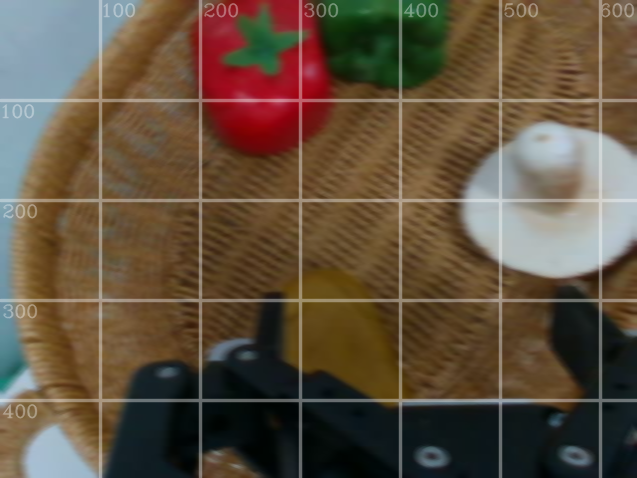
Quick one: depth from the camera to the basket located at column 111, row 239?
Seen from the camera, the basket located at column 111, row 239 lies at a depth of 12.2 inches.
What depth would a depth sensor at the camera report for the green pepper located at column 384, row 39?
Looking through the camera, the green pepper located at column 384, row 39 is about 11.9 inches away.
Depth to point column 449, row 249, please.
Along the camera's viewing axis, point column 449, row 249 is 12.2 inches out.
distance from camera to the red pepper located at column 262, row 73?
The distance between the lens and the red pepper located at column 262, row 73 is 11.1 inches.
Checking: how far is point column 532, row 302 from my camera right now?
From the viewpoint of this photo, point column 532, row 302 is 11.5 inches away.
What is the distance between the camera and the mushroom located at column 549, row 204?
Measured from the camera, the mushroom located at column 549, row 204 is 10.1 inches away.
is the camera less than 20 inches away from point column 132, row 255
Yes
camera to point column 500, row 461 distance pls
The picture puts point column 500, row 461 at a depth of 4.0 inches.
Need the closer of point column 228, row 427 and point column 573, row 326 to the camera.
Between point column 228, row 427 and point column 573, row 326, the one more in the foreground is point column 228, row 427.
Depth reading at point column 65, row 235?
Point column 65, row 235 sits 11.3 inches from the camera.
